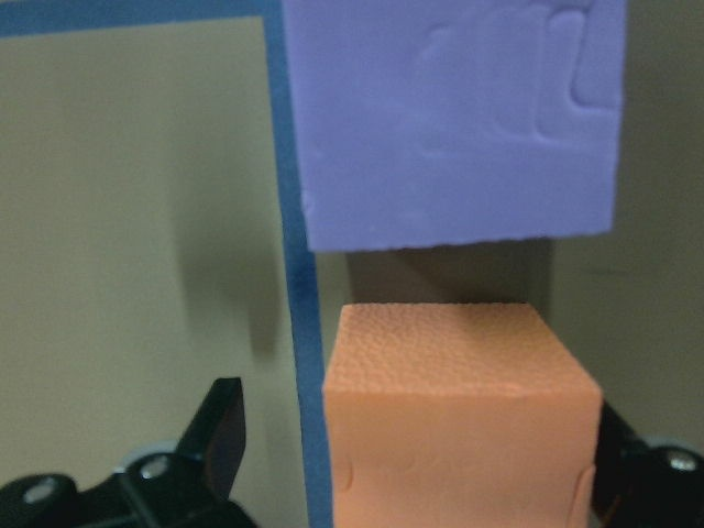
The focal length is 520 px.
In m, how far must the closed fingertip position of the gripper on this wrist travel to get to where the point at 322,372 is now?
0.025

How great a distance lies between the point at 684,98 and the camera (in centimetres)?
14.0

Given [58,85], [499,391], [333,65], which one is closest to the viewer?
[333,65]

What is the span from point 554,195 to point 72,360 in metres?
0.158

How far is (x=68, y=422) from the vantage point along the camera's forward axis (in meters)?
0.175

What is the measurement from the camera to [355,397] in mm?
110

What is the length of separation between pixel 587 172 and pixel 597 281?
7.5 cm

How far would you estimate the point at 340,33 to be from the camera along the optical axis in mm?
85

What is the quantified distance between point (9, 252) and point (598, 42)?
17.1cm

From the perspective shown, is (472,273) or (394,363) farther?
(472,273)

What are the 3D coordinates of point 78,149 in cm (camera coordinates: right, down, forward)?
(-8.3, -3.3, 15.2)

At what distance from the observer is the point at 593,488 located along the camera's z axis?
118 mm

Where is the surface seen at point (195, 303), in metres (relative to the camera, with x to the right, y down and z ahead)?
(-0.052, 0.013, 0.162)

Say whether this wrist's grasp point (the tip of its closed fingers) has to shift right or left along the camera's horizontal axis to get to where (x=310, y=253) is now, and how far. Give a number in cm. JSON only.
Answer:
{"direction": "left", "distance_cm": 2.7}

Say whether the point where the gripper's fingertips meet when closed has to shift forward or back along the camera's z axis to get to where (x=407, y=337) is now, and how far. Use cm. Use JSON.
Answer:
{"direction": "back", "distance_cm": 2.4}

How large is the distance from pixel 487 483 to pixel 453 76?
8.4 centimetres

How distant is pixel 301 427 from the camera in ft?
0.560

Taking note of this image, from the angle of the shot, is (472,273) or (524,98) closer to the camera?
(524,98)

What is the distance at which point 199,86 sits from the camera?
14.6 centimetres

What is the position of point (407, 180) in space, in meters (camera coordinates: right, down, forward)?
(0.008, -0.014, 0.091)

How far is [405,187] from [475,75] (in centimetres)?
2.2

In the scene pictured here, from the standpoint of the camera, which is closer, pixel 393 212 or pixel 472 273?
pixel 393 212

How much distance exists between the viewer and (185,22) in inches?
5.58

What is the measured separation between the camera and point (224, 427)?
4.89 inches

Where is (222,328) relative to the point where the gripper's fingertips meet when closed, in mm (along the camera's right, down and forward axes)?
(-55, -18, 5)

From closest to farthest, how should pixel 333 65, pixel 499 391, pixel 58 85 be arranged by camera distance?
pixel 333 65
pixel 499 391
pixel 58 85
